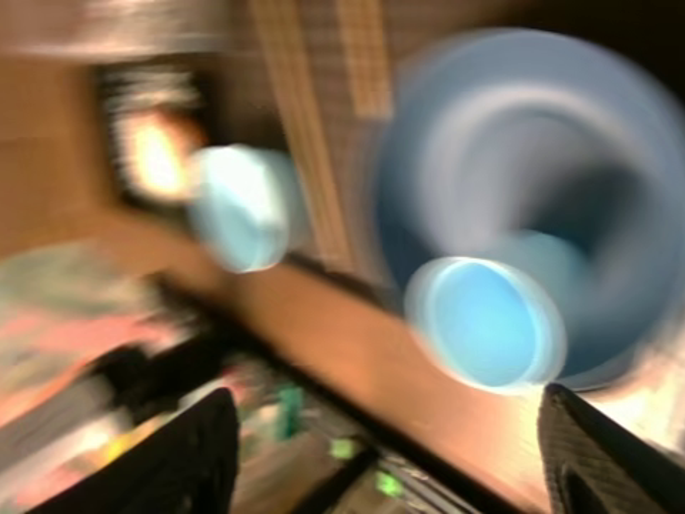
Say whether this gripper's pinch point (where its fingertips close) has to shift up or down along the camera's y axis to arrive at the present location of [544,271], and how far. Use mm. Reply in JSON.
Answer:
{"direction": "up", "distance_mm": 27}

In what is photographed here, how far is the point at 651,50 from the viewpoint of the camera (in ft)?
0.714

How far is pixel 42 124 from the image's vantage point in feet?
2.900

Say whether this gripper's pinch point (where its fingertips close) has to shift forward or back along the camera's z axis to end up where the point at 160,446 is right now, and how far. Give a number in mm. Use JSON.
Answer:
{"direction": "back", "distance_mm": 25}

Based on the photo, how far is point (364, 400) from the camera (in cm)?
48.0

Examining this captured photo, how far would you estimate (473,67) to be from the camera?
0.253 metres

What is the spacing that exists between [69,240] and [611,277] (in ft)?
3.320

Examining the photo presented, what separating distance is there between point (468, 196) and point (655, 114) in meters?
0.121

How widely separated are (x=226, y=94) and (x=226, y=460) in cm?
44.9

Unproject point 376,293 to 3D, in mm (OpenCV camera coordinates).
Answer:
(31, 32, 415)

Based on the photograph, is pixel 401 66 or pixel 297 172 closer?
pixel 401 66

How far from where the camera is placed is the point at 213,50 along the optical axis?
1.548 feet

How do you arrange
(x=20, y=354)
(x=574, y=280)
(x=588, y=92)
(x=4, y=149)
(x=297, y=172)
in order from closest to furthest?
(x=588, y=92), (x=574, y=280), (x=297, y=172), (x=4, y=149), (x=20, y=354)

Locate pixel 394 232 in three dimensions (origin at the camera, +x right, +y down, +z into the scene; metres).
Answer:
(0.038, -0.018, 0.331)

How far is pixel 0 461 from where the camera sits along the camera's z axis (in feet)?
1.466

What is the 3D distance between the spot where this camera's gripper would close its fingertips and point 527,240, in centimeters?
21.6

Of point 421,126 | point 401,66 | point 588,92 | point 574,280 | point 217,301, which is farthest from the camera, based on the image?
point 217,301

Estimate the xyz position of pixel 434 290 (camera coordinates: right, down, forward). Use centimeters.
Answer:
(5.1, 1.8, 25.4)

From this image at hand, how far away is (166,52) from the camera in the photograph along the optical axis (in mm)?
505

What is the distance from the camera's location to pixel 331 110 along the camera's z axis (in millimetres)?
384

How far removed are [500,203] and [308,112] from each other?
19.2cm

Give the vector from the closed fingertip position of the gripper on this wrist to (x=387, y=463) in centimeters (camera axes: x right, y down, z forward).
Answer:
(3.9, 17.5, 37.2)

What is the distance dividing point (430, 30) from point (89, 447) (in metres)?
0.496

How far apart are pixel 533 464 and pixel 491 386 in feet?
0.504

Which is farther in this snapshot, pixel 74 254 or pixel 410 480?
pixel 74 254

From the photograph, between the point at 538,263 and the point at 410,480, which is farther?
the point at 410,480

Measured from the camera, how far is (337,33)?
0.356 meters
